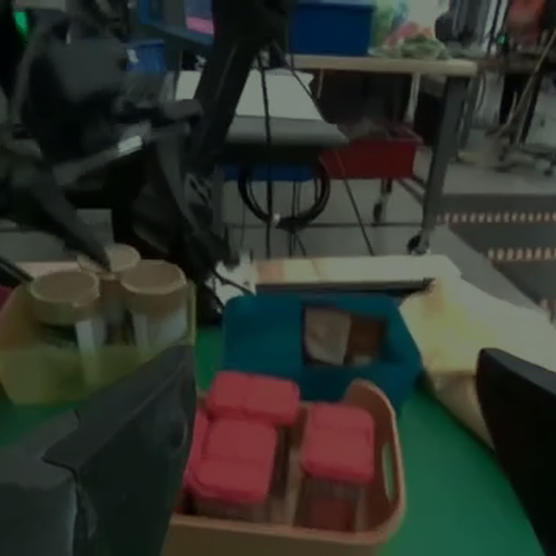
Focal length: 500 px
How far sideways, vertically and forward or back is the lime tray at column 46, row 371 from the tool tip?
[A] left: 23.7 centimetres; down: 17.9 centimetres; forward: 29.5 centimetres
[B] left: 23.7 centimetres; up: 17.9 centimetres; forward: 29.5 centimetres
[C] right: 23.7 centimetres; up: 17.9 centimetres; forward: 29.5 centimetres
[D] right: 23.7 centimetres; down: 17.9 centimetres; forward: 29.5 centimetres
[A] left: 23.7 centimetres; down: 17.9 centimetres; forward: 29.5 centimetres
